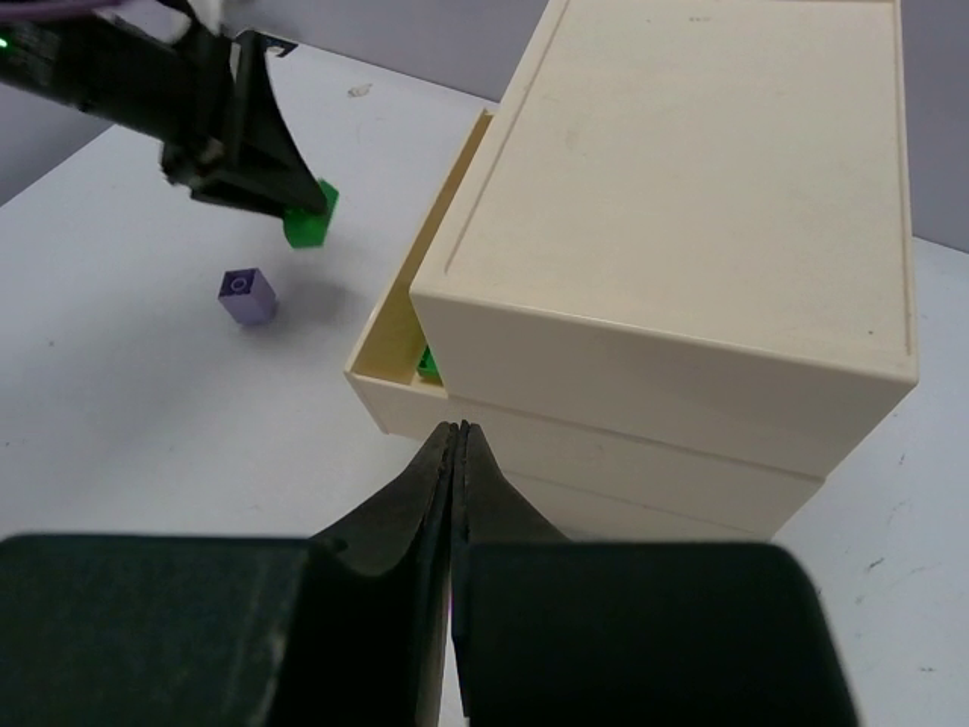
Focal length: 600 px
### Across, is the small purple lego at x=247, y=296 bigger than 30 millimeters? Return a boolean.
True

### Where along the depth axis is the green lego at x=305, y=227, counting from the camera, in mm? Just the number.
449

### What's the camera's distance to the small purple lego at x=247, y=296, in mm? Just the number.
508

